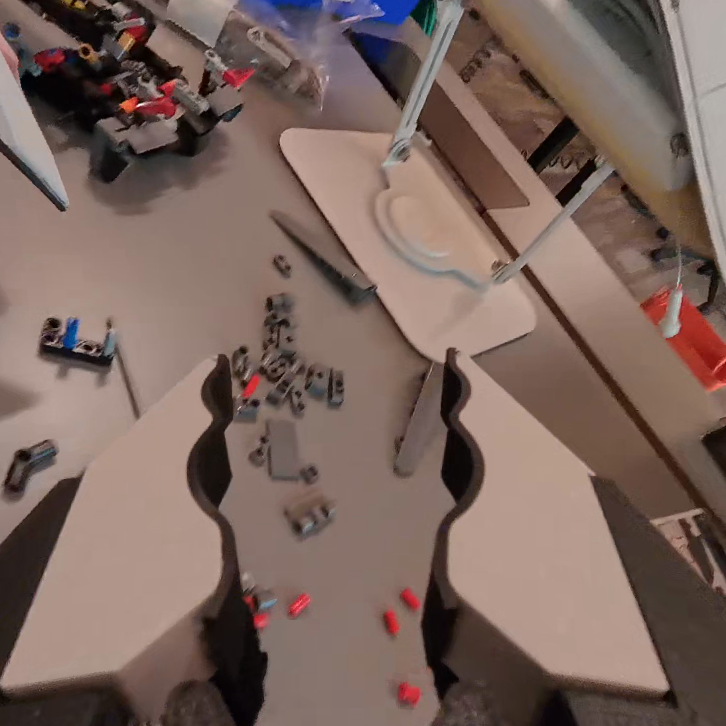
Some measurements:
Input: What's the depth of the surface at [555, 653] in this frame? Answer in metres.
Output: The surface at [555, 653] sits about 0.063 metres away.
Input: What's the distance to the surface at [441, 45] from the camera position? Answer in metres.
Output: Close to 0.392 metres.
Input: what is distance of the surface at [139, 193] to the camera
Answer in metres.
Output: Somewhere near 0.322 metres.
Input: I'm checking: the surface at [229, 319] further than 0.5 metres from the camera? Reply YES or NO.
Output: NO.
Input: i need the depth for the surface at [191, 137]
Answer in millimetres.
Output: About 335 millimetres from the camera.
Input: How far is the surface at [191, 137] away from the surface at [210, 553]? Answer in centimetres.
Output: I get 31.9 centimetres.
